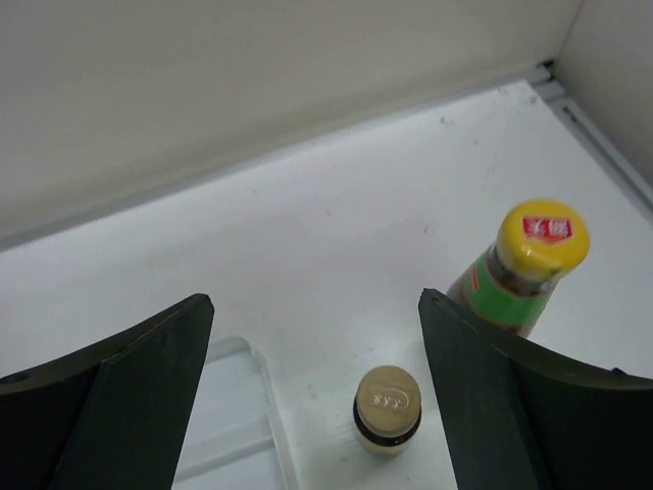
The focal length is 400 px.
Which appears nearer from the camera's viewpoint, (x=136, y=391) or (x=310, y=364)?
(x=136, y=391)

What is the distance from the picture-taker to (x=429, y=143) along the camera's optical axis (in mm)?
428

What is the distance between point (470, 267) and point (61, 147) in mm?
381

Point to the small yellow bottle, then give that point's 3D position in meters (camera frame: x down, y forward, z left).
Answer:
(387, 408), at (0.070, 0.175, -0.026)

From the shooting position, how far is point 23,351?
366mm

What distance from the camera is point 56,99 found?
0.335 metres

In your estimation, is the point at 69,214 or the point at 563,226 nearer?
the point at 563,226

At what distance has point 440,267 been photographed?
1.182 feet

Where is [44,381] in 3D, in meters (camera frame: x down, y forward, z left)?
(0.023, 0.070, 0.050)

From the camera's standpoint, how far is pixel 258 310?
0.360 meters

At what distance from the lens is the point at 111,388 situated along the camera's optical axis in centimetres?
8.0

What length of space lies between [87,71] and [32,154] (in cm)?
10.9

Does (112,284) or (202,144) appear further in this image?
(202,144)

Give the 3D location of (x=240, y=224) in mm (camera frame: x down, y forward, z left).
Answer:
(-25, 407, 89)

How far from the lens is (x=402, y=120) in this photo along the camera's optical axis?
448 millimetres

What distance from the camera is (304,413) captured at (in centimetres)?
31.5

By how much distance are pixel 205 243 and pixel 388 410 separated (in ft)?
0.922

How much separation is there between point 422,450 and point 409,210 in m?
0.210

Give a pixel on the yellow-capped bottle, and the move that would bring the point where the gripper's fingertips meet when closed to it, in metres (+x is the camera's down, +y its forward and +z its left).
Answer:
(529,260), offset (-0.014, 0.008, -0.084)
